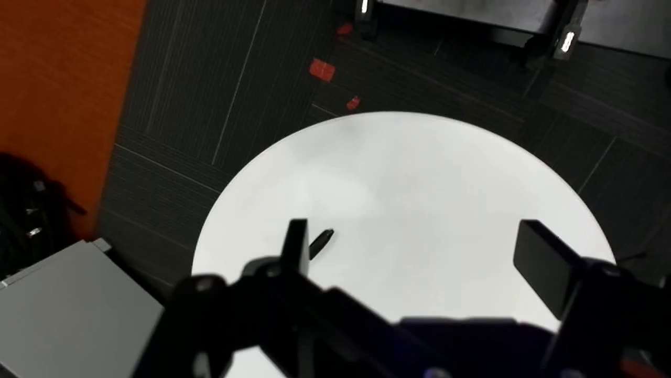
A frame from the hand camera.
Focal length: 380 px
| the spot at <174, 74> depth value | 127 centimetres. |
| estimated depth of the spot at <202, 223> | 143 centimetres. |
| the spot at <475, 255> camera range | 51 centimetres. |
| the spot at <396, 109> z-depth | 119 centimetres. |
| depth to the spot at <252, 212> | 54 centimetres. |
| measured depth of the spot at <638, 255> | 119 centimetres. |
| the spot at <18, 58> depth estimate | 137 centimetres. |
